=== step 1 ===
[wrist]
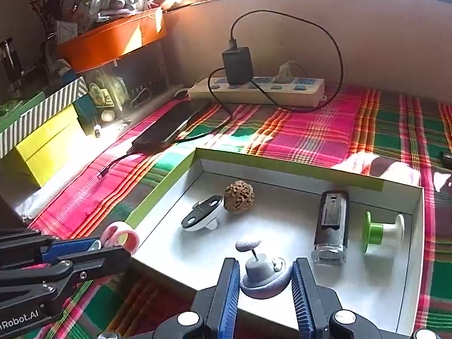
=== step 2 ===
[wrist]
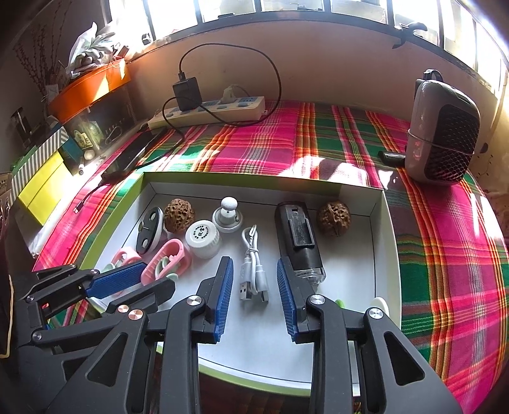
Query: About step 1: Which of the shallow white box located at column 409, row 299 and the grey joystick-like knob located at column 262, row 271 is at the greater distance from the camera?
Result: The shallow white box
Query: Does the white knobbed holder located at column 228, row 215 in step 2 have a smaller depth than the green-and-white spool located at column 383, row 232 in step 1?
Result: Yes
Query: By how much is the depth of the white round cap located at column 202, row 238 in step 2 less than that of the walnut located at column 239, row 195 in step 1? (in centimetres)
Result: 9.7 centimetres
